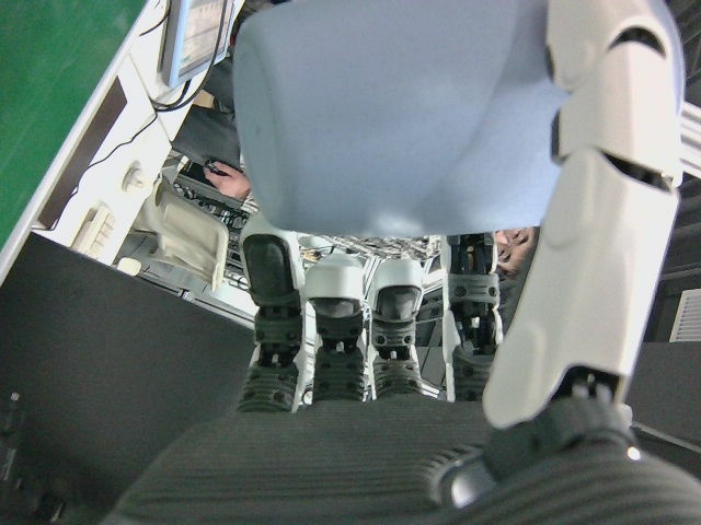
Is pixel (56, 286) at a shallower depth than pixel (546, 161)? (yes/no) -> no
How far does the camera sit from pixel (33, 89)? (in centimetres) Round it. -> Close to 24 centimetres.
Quick one: pixel (236, 431) or pixel (325, 342), which is farther out from the camera? -> Pixel (325, 342) sits farther back.
I'd like to know which is nearer the camera: pixel (393, 36) or pixel (169, 92). -> It looks like pixel (393, 36) is nearer.
Can you measure pixel (325, 342) to pixel (56, 286)? (in centimetres) Round it. -> Close to 47 centimetres.
Estimate how far pixel (169, 92) lies from pixel (236, 431) in the physical scene. (in centimetres) Round it. -> Close to 113 centimetres.
Based on this photo, what's the distance between pixel (393, 36) and pixel (546, 161)? (in centimetres) Round it. -> Best guess: 5 centimetres.
